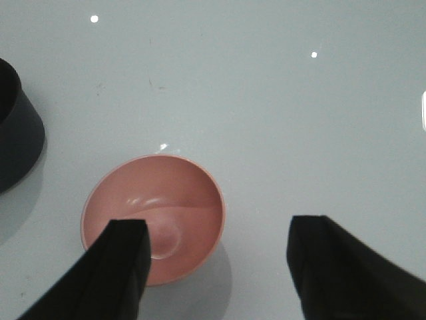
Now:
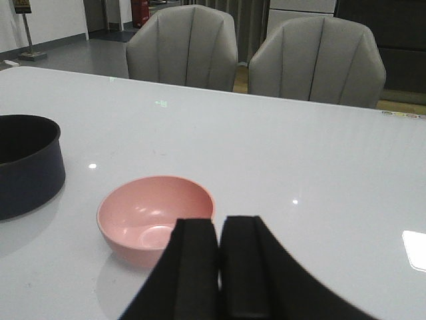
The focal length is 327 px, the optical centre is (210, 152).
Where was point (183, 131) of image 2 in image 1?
[186, 43]
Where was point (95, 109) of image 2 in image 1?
[72, 7]
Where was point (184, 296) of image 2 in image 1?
on the gripper
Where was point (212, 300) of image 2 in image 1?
on the gripper
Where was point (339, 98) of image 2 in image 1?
out of view
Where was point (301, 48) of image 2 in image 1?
out of view
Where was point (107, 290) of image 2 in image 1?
hidden
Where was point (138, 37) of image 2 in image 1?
out of view
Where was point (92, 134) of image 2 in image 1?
[71, 53]
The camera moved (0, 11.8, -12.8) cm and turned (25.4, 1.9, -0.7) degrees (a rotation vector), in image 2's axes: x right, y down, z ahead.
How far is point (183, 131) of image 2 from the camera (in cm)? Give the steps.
Match in image 1: (186, 43)
Lens distortion: small
Corrected for the turn = (186, 43) rotated by (-25.4, -1.9, 0.7) degrees = (177, 192)
Parallax in y = 192 - 131 = 61 px
Pixels from centre = 192 - 152 = 40 px
Depth = (focal length * move down - pixels from centre * move ahead) / parallax = (327 * 11.8 - 40 * (-12.8)) / 61 = (3858.6 - (-512)) / 61 = 4370.6 / 61 = 71.6 cm
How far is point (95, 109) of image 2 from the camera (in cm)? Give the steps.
Match in image 1: (72, 7)
Lens distortion: small
Corrected for the turn = (72, 7) rotated by (-25.4, -1.9, 0.7) degrees = (72, 158)
Parallax in y = 158 - 109 = 49 px
Pixels from centre = 158 - 152 = 6 px
Depth = (focal length * move down - pixels from centre * move ahead) / parallax = (327 * 11.8 - 6 * (-12.8)) / 49 = (3858.6 - (-76.8)) / 49 = 3935.4 / 49 = 80.3 cm
